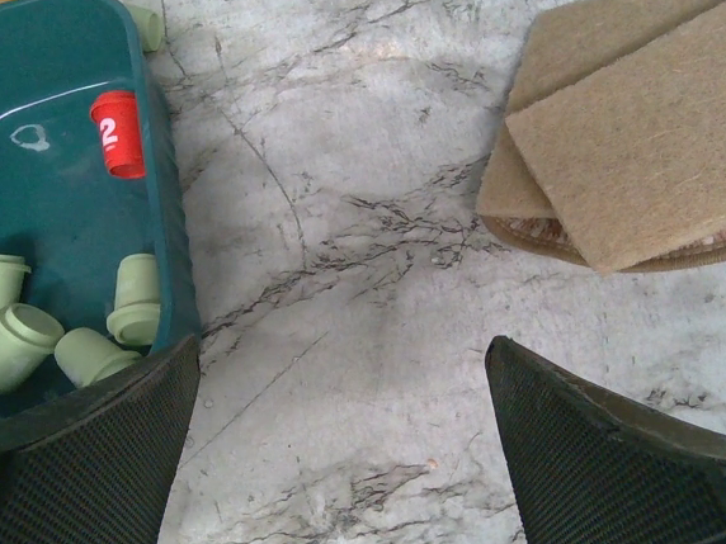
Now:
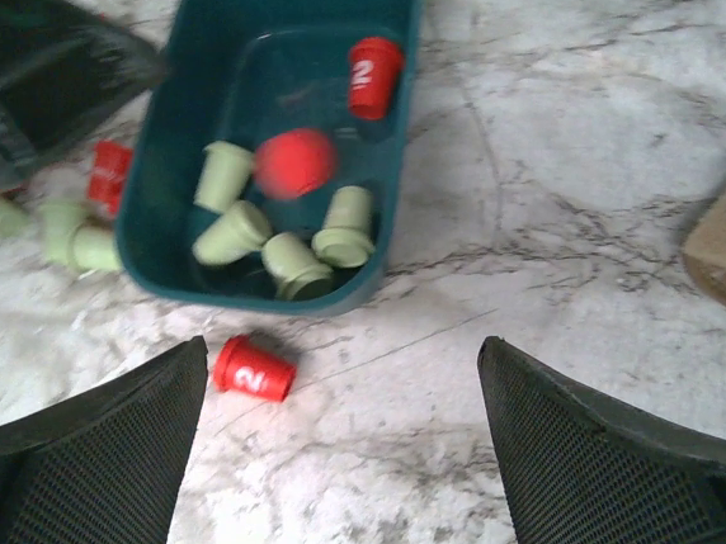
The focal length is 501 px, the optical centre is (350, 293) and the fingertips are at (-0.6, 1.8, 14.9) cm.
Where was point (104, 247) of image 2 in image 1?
out of view
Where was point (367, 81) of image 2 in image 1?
[115, 139]
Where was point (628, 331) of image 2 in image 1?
[459, 307]
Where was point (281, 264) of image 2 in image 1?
[78, 364]
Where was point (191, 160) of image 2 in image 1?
out of view
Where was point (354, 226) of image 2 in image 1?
[149, 297]
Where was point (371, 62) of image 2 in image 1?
[112, 118]
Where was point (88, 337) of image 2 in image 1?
out of view
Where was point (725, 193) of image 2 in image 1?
[494, 147]
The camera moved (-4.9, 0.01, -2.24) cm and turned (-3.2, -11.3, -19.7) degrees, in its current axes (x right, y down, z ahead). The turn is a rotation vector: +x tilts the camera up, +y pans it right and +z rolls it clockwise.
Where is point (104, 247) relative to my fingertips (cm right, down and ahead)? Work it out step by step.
In image 1: out of view, so can't triangulate
Estimated depth ≈ 33.4 cm
Right of the camera ≈ -16.6 cm
Down from the camera ≈ -3.1 cm
Offset = (right, down, depth) − fingertips = (-16.6, -3.1, 33.4) − (-0.6, 1.8, 14.9) = (-16.0, -4.9, 18.5) cm
Between the fingers? no
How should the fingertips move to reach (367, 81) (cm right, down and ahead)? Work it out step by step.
In image 1: (115, 139)
Lens distortion: small
Corrected for the turn = (115, 139) rotated by (3.2, 11.3, 19.7) degrees = (287, 66)
Shift in x = 287 − 367 = -80 px
Pixels from centre = 287 − 350 = -63 px
Depth = (focal length × move right − pixels from centre × move ahead) / shift = (501 × (-4.9) − (-63) × (-2.24)) / (-80) = (-2454.9 − 141.12) / (-80) = -2596.02 / (-80) = 32.5 cm
Right of the camera = (x − centre x) × depth / focal length = (367 − 350) × 32.5 / 501 = 1.1 cm
Down from the camera = (y − centre y) × depth / focal length = (81 − 293) × 32.5 / 501 = -13.8 cm
Offset = (right, down, depth) − fingertips = (1.1, -13.8, 32.5) − (-0.6, 1.8, 14.9) = (1.7, -15.6, 17.6) cm
Between the fingers? no
